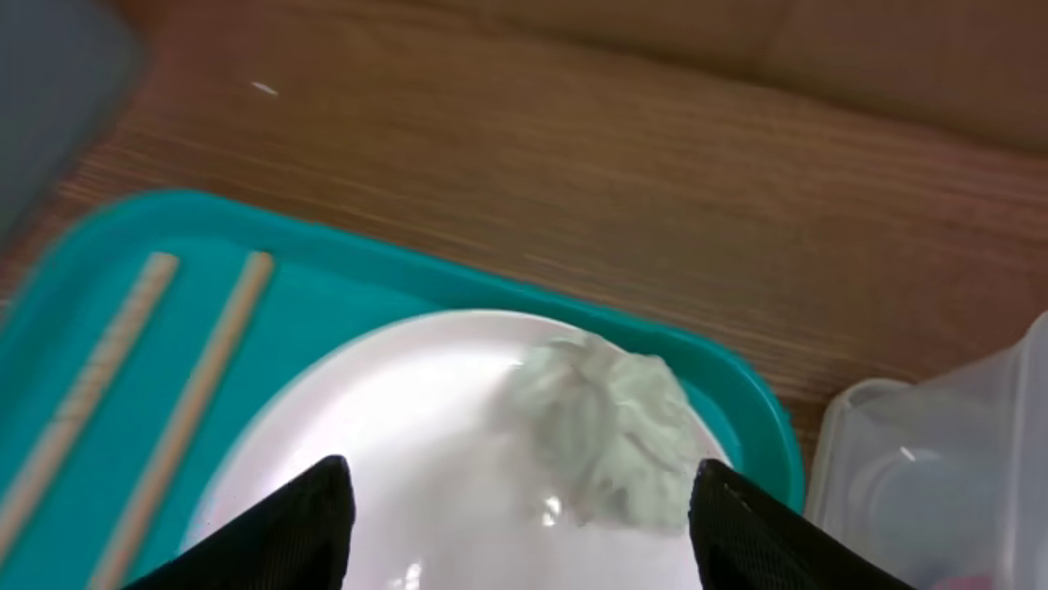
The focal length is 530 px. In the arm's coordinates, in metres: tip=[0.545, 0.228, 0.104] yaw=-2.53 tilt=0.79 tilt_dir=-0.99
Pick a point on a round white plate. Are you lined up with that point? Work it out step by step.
Round white plate: pixel (464, 526)
Going straight down, the gripper lands at: (510, 491)
Error right in the image ≈ -0.017 m
Error up in the image ≈ -0.012 m
Image right, in the arm's axes = (cos(yaw), sin(yaw)) = (cos(-2.53), sin(-2.53)) = (-0.819, -0.574)
Image up, in the arm's axes = (-sin(yaw), cos(yaw)) = (0.574, -0.819)
Move = error right × image right + error up × image up = -0.017 × (-0.819, -0.574) + (-0.012) × (0.574, -0.819) = (0.007, 0.020) m
Target = tip + move = (0.545, 0.228) + (0.007, 0.020) = (0.552, 0.248) m
Distance to move = √(0.007² + 0.020²) = 0.021 m
Lined up (within 0.02 m)? 0.021 ≥ 0.02, so no
